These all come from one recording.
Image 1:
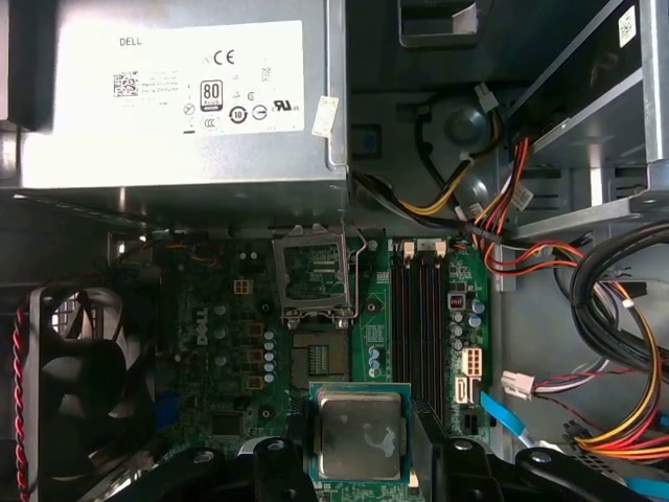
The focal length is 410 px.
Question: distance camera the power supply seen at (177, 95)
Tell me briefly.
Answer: 15.8 cm, roughly.

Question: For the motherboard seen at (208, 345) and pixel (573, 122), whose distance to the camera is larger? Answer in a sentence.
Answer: That's the motherboard seen at (208, 345).

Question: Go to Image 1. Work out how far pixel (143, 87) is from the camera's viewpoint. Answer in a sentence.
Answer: I'd estimate 15.9 cm.

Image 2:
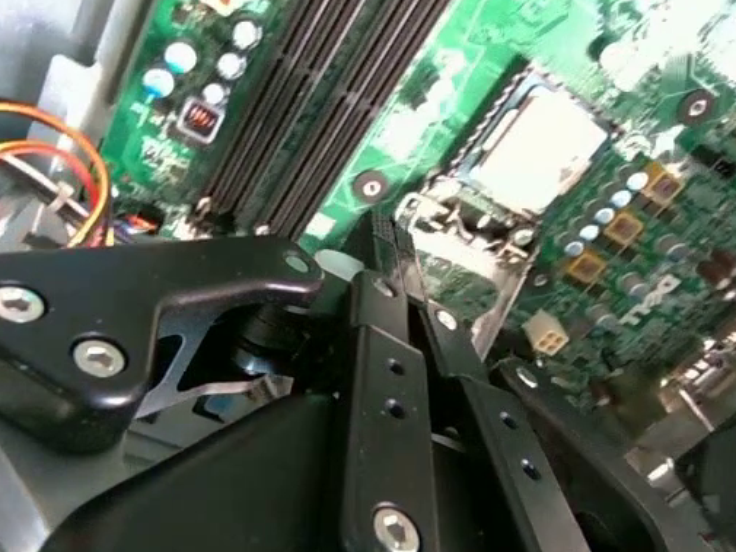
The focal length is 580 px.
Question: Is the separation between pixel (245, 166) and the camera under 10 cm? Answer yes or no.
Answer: No

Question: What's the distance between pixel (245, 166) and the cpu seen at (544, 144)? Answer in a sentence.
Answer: The distance is about 9.3 cm.

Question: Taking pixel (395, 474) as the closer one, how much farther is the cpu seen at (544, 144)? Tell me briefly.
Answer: Estimated 11.2 cm.

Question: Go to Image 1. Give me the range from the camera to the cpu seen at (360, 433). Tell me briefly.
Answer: Maybe 14.9 cm.

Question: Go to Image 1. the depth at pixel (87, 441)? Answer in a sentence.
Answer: I'd estimate 20.1 cm.

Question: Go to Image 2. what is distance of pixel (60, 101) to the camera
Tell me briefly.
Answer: Around 17.0 cm.

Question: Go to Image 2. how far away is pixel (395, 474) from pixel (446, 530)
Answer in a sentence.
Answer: My estimate is 1.3 cm.

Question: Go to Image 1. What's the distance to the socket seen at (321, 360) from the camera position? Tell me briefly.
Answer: 29.0 cm, roughly.

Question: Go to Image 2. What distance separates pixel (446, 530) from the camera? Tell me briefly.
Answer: 7.6 cm from the camera.

